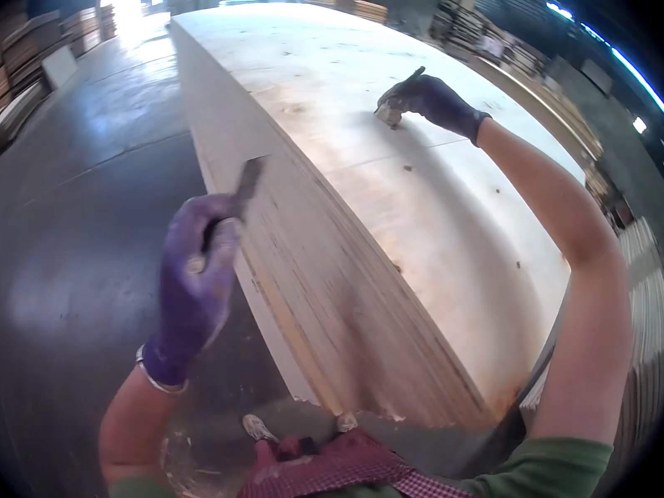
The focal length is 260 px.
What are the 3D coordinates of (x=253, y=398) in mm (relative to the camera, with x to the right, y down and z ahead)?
(-426, 857, 1224)

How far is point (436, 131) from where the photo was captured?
371 millimetres

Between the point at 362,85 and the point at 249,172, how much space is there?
36.9cm

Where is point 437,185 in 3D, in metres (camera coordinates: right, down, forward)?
(0.133, -0.078, 0.292)

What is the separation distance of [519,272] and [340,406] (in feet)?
1.484

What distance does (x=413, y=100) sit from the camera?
0.982 feet

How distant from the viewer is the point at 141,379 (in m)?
0.162

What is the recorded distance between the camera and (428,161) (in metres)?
0.316

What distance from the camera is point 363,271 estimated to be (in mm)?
254

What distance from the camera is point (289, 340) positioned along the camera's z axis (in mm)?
590

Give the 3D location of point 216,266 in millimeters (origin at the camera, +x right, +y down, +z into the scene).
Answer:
(-86, 13, 177)

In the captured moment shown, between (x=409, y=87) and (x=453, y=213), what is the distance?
18.3 cm

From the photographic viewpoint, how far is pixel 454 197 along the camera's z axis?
28.9 centimetres

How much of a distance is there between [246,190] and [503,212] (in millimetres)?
327

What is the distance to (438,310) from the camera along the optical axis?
0.654 feet

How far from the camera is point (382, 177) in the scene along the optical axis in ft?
0.898

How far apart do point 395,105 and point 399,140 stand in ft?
0.180

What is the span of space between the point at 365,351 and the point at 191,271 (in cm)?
24.0
